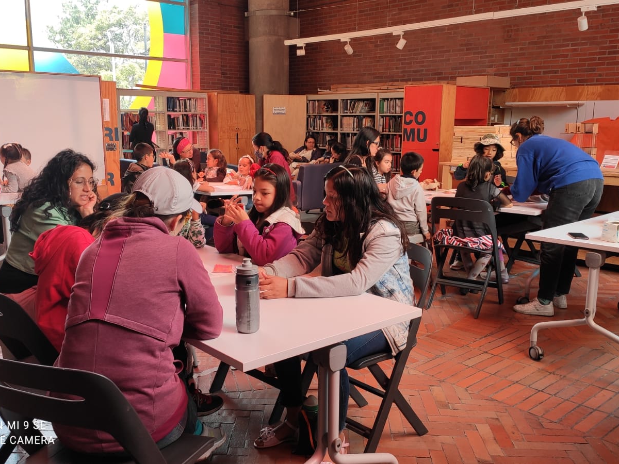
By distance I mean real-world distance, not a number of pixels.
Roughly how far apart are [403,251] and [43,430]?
1.87m

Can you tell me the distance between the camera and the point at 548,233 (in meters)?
3.57

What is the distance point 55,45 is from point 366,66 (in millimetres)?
5554

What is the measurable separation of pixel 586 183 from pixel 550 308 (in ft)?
3.17

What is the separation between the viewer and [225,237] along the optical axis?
3068 mm

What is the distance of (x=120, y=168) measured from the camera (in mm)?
7399

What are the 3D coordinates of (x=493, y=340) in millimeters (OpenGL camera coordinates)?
(1228, -724, -3924)

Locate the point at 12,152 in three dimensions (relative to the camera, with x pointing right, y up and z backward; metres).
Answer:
(-2.80, 0.75, -5.42)

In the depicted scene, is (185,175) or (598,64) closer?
(185,175)

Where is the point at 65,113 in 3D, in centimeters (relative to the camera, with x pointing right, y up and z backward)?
(-265, 129, -627)

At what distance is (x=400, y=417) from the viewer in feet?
9.46

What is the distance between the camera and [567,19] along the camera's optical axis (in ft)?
27.3

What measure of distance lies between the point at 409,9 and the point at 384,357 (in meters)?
9.03

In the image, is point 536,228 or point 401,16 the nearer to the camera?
point 536,228

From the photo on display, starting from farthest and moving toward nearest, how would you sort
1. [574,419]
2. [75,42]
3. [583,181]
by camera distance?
[75,42] > [583,181] > [574,419]

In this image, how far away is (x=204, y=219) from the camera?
5.16 metres

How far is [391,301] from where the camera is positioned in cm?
226

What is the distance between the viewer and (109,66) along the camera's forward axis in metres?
10.6

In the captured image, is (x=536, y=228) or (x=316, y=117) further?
(x=316, y=117)

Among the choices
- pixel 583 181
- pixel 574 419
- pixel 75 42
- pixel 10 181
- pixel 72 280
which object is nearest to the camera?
pixel 72 280

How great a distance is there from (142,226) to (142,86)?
31.5 feet

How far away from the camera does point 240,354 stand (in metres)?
1.72

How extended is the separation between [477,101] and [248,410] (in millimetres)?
7058
